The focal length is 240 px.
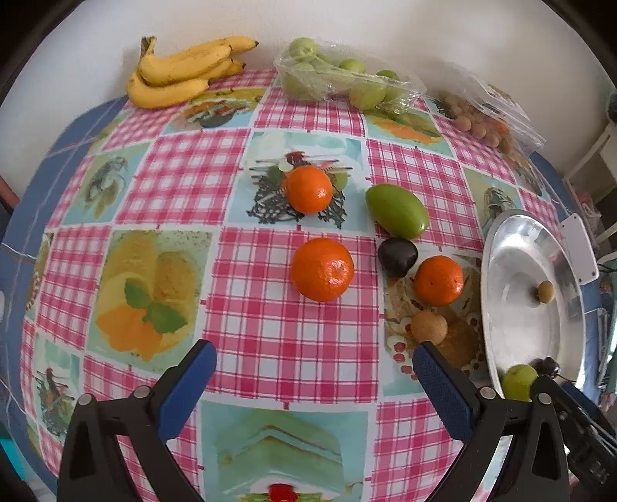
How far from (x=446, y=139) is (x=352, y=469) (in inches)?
14.87

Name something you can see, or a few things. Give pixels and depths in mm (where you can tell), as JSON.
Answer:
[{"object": "brown longan", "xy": [429, 326], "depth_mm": 143}, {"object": "dark plum", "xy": [397, 257], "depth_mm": 160}, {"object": "bowl", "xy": [517, 247]}, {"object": "green fruit", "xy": [397, 211], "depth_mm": 164}]

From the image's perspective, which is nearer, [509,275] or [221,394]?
[221,394]

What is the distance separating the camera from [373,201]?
17.6cm

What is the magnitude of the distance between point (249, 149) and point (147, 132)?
16.8 centimetres

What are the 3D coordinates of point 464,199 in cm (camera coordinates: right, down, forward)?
(16.7, -8.0, 21.5)

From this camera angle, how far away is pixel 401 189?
17.0 cm

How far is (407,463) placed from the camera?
0.409ft

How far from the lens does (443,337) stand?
14.1cm

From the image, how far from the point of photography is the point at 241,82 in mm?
272

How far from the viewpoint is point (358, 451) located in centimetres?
12.9

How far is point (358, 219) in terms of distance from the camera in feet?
0.630

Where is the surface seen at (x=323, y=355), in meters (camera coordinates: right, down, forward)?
(0.007, 0.056, 0.153)

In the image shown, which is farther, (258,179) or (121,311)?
(258,179)

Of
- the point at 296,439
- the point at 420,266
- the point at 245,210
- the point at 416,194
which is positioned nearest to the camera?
the point at 296,439

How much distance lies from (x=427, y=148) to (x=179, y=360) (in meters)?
0.330

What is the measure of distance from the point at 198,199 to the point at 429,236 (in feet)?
0.683

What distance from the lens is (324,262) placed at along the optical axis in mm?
139
